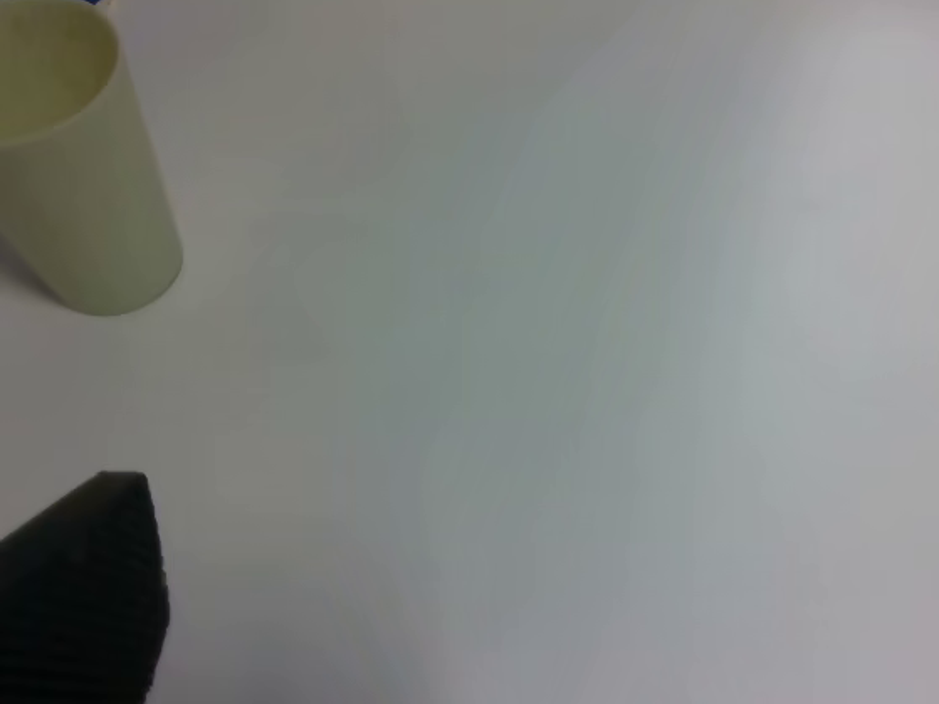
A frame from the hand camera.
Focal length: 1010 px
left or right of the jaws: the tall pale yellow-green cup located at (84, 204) Left.
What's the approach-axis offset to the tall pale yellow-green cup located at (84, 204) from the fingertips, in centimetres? About 23.0 cm.
